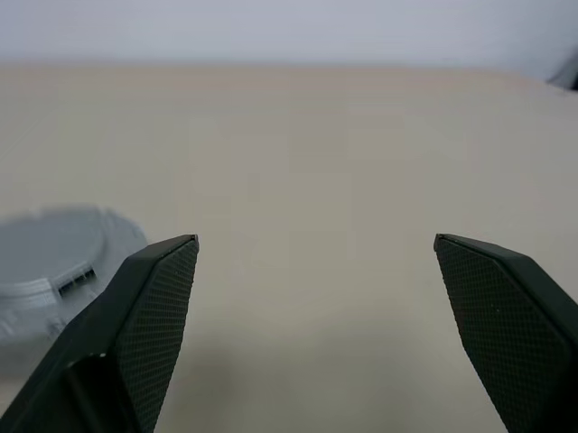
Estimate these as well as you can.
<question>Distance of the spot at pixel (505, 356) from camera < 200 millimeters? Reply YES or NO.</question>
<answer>YES.</answer>
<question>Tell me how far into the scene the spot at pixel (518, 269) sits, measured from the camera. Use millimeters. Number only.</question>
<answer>71</answer>
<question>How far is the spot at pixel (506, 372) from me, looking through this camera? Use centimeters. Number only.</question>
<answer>7.0</answer>
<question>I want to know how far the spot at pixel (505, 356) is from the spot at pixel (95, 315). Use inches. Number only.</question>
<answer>3.1</answer>
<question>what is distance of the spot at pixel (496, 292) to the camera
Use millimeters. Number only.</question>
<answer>74</answer>
